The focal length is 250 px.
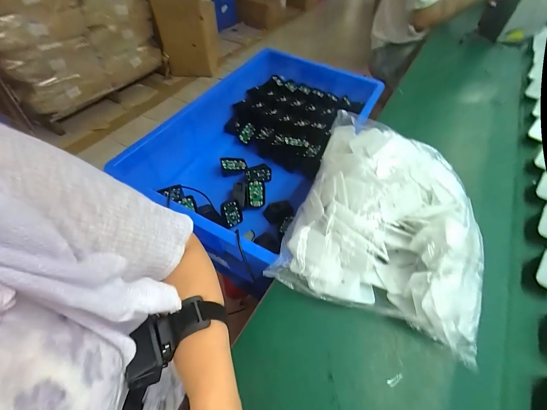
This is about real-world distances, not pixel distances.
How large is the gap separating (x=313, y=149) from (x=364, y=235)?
1.144 feet

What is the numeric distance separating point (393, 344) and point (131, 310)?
30.9cm

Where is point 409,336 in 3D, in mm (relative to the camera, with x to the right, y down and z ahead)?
(176, 170, 323)

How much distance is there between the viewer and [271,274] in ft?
1.17

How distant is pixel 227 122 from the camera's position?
72.3cm

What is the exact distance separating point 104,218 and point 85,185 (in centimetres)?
2.8

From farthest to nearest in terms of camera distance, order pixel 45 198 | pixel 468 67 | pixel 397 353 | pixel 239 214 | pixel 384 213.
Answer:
pixel 468 67 → pixel 239 214 → pixel 384 213 → pixel 397 353 → pixel 45 198

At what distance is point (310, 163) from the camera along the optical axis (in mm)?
680

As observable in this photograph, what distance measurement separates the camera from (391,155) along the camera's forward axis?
0.41 m

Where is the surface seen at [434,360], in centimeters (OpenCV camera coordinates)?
(19.9, 19.3, 31.0)

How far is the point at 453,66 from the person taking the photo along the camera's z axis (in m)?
0.69

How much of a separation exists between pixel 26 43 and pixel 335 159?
1.47m

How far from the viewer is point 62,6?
3.344 feet

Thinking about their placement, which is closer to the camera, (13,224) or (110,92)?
(13,224)

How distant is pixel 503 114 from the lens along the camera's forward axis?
618mm

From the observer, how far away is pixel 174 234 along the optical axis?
270mm

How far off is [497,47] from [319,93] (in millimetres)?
569

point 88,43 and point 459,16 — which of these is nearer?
point 459,16

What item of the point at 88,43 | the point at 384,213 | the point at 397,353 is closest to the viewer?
the point at 397,353

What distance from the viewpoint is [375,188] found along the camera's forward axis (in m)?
0.38

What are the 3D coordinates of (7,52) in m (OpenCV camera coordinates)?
(-1.149, -0.661, 1.067)

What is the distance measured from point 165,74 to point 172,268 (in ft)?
6.04

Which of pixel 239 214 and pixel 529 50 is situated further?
pixel 529 50
